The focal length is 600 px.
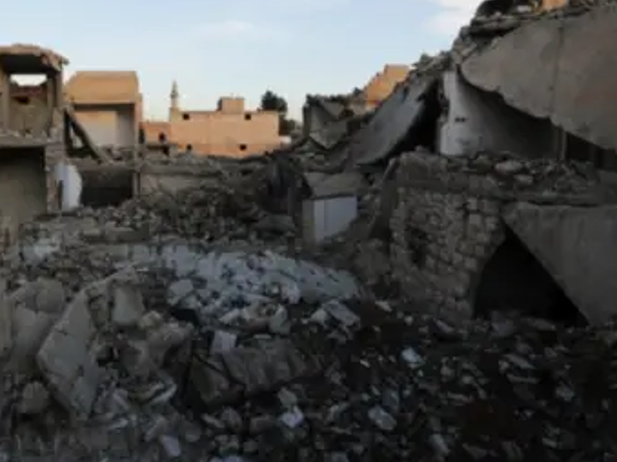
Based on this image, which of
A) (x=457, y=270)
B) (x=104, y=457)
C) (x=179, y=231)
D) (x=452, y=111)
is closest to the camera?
(x=104, y=457)

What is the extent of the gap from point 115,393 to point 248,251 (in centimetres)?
355

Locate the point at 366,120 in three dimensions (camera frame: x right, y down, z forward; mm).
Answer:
(1054, -2086, 11533)

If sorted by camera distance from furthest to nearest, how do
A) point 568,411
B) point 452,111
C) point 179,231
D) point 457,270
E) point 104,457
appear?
point 179,231
point 452,111
point 457,270
point 568,411
point 104,457

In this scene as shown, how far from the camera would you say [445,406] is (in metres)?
4.95

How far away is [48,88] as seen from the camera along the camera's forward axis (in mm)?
16979

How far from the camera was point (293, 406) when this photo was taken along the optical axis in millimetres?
4740

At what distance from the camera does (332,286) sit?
22.1 feet

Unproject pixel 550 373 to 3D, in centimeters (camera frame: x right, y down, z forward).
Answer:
(192, 115, 522)

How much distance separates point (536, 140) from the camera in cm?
779

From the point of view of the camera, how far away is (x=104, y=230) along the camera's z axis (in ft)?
31.2

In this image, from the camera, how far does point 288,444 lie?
443cm

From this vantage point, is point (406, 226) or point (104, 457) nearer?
point (104, 457)

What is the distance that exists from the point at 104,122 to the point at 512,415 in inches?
825

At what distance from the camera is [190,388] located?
15.8ft

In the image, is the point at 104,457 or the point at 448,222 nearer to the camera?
the point at 104,457

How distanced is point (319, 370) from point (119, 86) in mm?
20182

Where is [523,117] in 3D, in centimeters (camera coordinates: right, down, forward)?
(261, -142, 782)

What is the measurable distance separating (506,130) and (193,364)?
498 centimetres

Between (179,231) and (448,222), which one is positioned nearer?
(448,222)

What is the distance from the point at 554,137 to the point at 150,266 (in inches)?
196

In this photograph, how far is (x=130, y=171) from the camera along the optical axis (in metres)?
17.2

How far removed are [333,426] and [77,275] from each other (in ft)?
10.6
